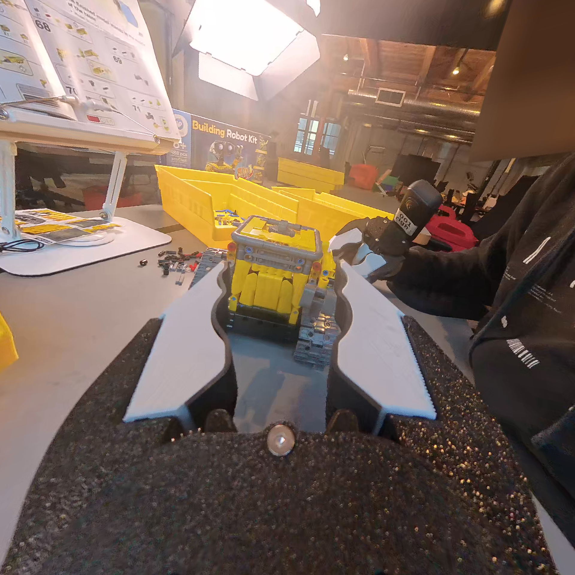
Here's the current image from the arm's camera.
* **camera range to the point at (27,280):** 11.0 in
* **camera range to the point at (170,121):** 17.1 in
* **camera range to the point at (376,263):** 13.6 in
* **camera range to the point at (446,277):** 17.3 in
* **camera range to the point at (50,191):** 78.8 in
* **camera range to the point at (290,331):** 9.6 in
